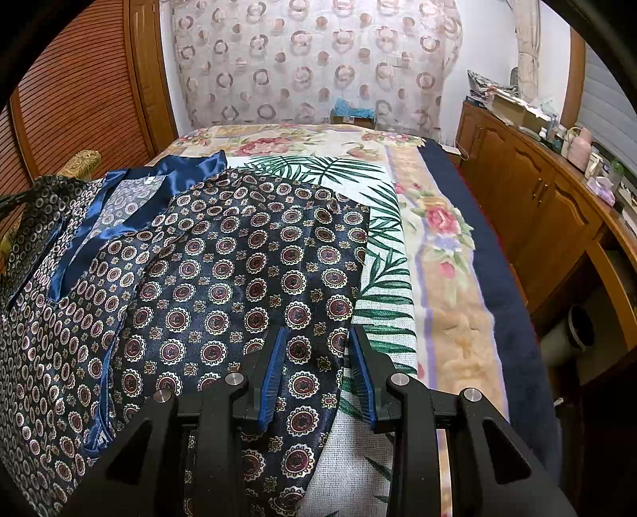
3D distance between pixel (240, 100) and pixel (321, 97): 0.62 metres
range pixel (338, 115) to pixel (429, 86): 0.74 metres
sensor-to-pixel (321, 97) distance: 1.51 metres
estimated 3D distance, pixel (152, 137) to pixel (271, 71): 0.95 metres
